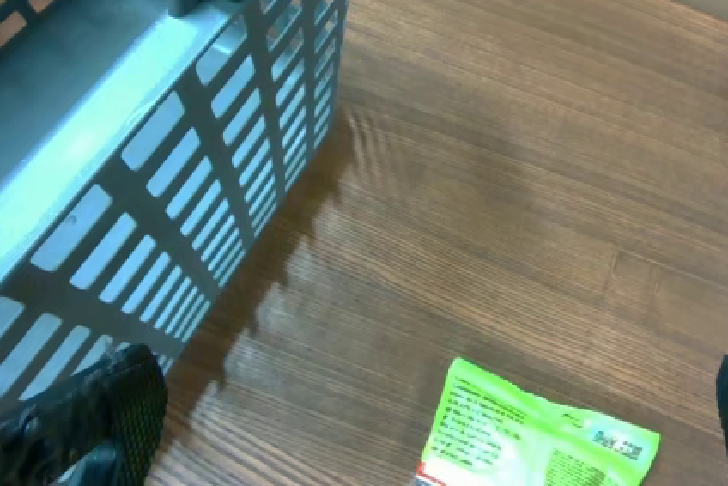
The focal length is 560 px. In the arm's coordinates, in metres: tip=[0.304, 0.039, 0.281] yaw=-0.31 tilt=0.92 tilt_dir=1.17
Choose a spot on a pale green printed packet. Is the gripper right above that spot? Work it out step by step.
Pale green printed packet: pixel (509, 440)
Spot straight below the gripper: (383, 432)
Gap right in the picture ≈ 0.077 m
Gap up in the picture ≈ -0.004 m
Picture right, in the arm's axes = (cos(yaw), sin(yaw)) = (cos(-0.31), sin(-0.31)) = (0.952, -0.305)
Picture up, in the arm's axes = (-sin(yaw), cos(yaw)) = (0.305, 0.952)
Move = gap right · picture right + gap up · picture up = 0.077 · (0.952, -0.305) + (-0.004) · (0.305, 0.952) = (0.072, -0.027) m
New position = tip + move = (0.304, 0.039) + (0.072, -0.027) = (0.376, 0.012) m
Length of the move = √(0.072² + (-0.027)²) = 0.077 m
Lined up (within 0.02 m)? 0.077 ≥ 0.02, so no
